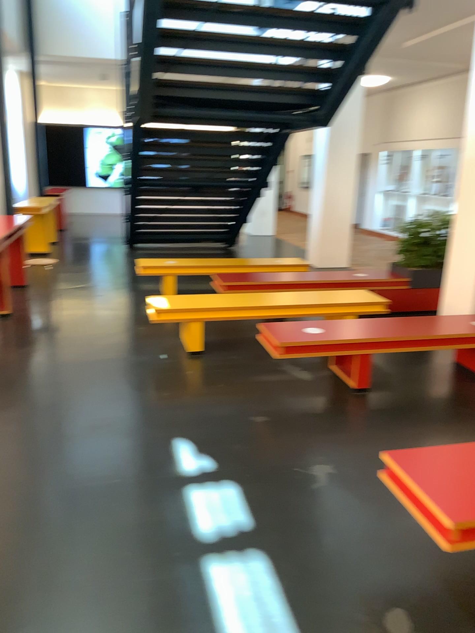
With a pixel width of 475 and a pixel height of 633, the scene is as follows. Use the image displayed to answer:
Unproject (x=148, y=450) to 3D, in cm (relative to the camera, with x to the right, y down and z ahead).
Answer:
(-52, 83, 310)

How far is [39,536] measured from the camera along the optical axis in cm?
235

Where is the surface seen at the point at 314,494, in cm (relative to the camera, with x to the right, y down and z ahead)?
(40, 96, 272)

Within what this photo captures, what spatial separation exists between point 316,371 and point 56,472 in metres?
2.31

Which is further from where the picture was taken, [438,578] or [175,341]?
[175,341]

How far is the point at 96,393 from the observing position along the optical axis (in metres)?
3.83

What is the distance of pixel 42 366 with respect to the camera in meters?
4.28

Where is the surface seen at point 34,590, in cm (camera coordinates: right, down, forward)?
(-79, 110, 205)

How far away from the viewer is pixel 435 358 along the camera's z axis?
468cm

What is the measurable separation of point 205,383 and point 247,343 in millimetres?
994

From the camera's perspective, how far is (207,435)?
331 centimetres

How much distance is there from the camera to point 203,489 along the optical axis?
2.73 m

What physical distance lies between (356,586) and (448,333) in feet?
8.13

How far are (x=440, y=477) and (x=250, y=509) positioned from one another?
950mm

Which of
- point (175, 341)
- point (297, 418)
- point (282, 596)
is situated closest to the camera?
point (282, 596)

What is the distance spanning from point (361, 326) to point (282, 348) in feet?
2.46

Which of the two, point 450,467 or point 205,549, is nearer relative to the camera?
point 450,467

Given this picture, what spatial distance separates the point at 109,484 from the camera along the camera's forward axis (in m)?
2.74

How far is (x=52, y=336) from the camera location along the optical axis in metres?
4.95

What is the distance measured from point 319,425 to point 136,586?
1703 millimetres

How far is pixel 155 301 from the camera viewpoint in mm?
4770

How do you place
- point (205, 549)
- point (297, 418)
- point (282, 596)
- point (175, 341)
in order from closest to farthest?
point (282, 596) < point (205, 549) < point (297, 418) < point (175, 341)
